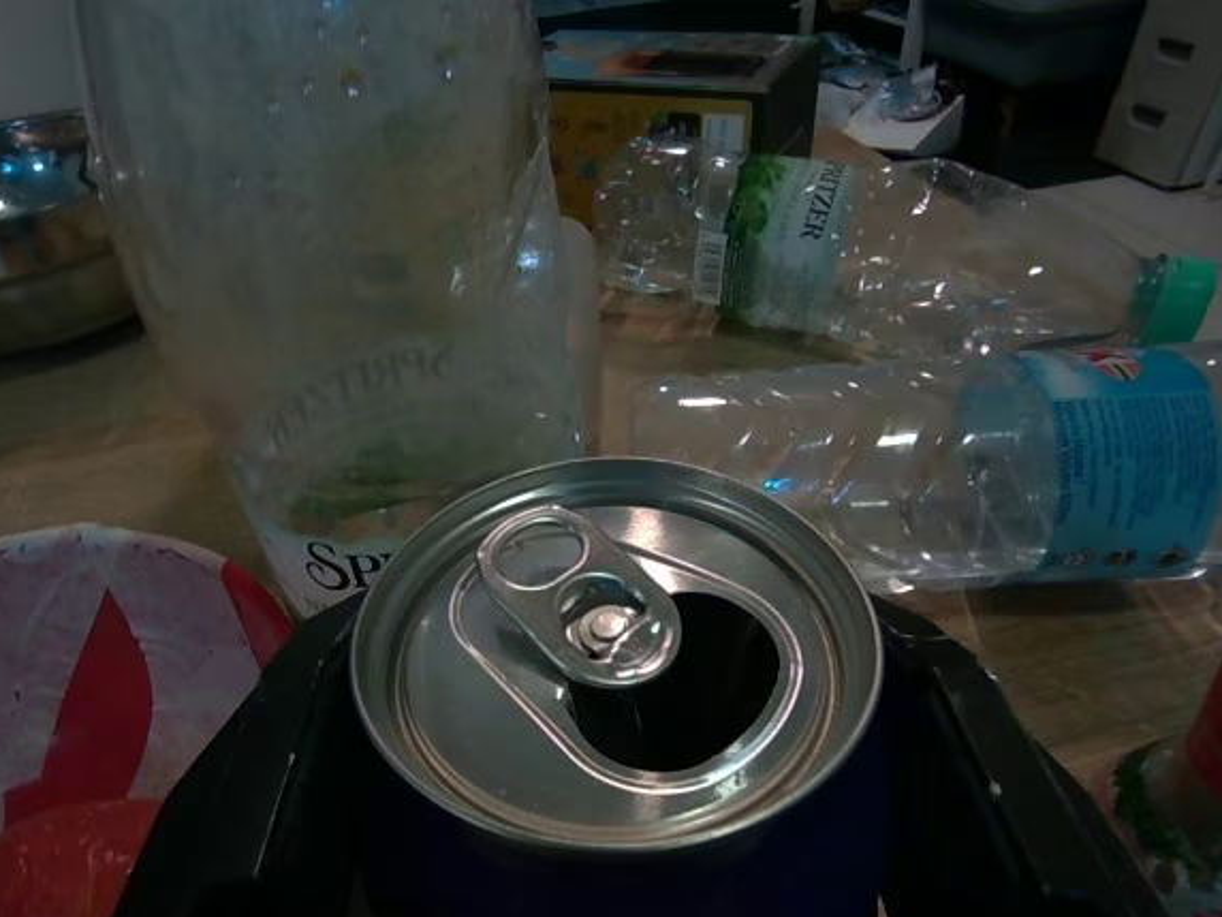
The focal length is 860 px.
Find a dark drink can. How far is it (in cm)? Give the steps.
Location: (618, 661)
Edge pixels: (374, 742), (881, 742)
Size in pixels = 881 − 374 = 507 px
Physical size ≈ 4.3 cm
Depth = focal length × physical size ÷ size in pixels = 860 × 4.3 ÷ 507 = 7.3 cm
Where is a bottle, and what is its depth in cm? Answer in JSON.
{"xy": [921, 257], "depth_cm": 27.6}
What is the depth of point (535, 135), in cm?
11.9
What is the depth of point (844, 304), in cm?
27.8
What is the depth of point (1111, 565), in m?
0.183
